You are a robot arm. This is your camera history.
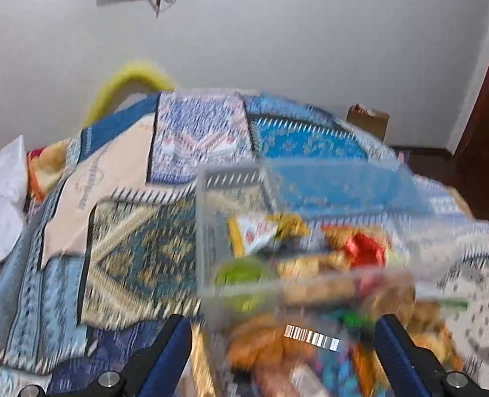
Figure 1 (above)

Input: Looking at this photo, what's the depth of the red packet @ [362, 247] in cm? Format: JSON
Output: {"value_cm": 29.5}
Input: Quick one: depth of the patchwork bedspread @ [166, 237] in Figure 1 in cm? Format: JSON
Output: {"value_cm": 35.1}
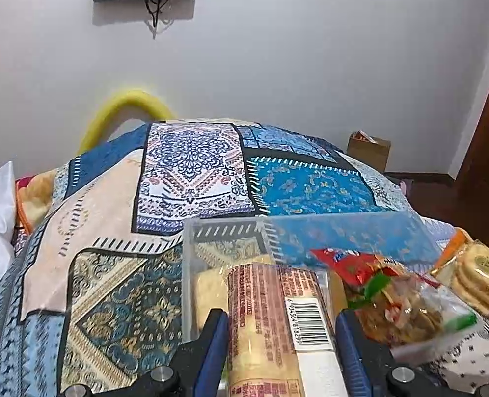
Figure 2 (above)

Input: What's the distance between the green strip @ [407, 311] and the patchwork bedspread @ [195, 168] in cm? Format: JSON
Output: {"value_cm": 36.1}
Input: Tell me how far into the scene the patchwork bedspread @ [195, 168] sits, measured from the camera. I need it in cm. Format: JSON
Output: {"value_cm": 46.8}
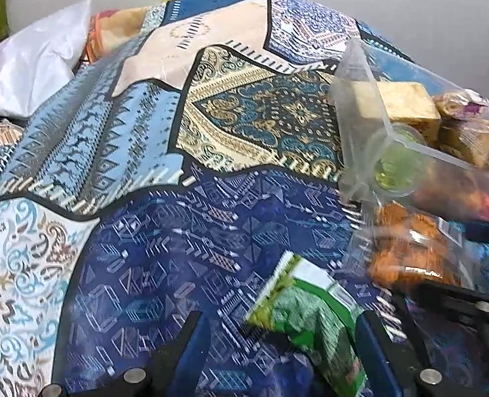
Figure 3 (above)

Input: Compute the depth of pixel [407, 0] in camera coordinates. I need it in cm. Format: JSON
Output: {"value_cm": 104.0}
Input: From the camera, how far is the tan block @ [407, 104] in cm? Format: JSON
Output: {"value_cm": 23.0}
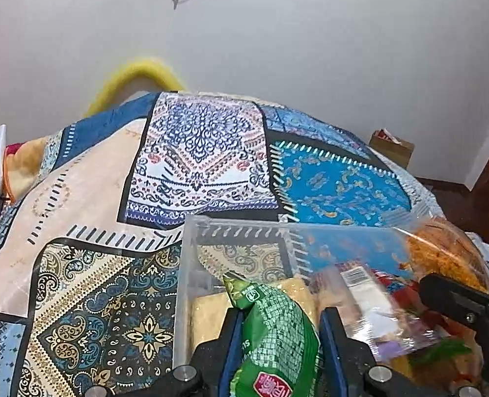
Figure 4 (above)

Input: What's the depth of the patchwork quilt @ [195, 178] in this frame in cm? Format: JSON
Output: {"value_cm": 34.7}
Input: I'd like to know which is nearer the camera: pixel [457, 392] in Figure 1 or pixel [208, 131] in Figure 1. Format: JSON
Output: {"value": "pixel [457, 392] in Figure 1"}
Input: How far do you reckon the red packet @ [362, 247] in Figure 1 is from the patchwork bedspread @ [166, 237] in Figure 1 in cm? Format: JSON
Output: {"value_cm": 22.4}
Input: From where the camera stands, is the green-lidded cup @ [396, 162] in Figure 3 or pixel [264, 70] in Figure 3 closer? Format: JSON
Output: {"value": "green-lidded cup @ [396, 162] in Figure 3"}
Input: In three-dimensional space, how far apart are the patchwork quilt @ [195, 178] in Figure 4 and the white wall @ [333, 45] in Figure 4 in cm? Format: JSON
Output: {"value_cm": 110.5}
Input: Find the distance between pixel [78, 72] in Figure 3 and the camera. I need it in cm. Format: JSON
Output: {"value_cm": 58.6}
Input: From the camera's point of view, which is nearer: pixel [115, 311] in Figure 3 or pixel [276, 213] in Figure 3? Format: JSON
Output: {"value": "pixel [115, 311] in Figure 3"}
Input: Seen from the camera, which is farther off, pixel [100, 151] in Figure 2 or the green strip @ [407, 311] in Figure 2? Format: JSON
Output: {"value": "pixel [100, 151] in Figure 2"}
